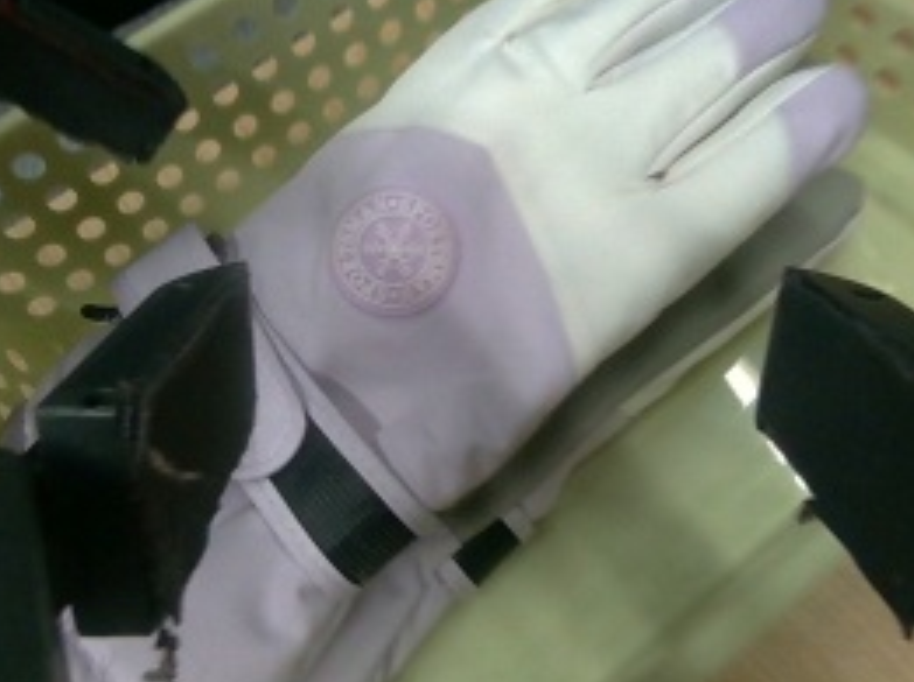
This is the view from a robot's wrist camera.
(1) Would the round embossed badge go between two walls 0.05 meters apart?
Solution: yes
